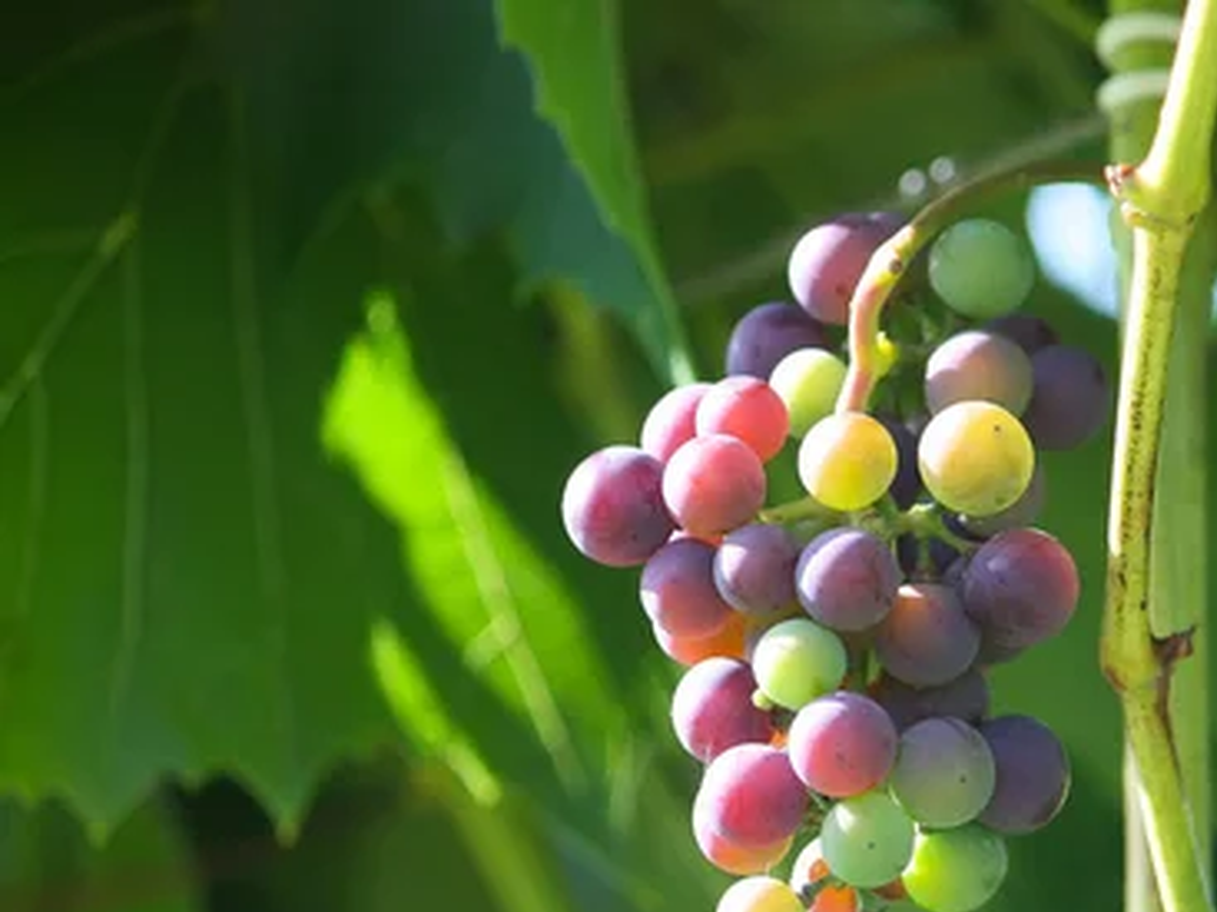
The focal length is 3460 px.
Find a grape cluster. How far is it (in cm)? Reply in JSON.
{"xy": [857, 598], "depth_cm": 47.1}
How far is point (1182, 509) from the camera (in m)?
0.54
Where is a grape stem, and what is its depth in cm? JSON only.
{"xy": [900, 263], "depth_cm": 49.5}
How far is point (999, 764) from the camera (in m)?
0.48
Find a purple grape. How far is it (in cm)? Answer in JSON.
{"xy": [1019, 588], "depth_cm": 47.7}
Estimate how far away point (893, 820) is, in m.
0.47
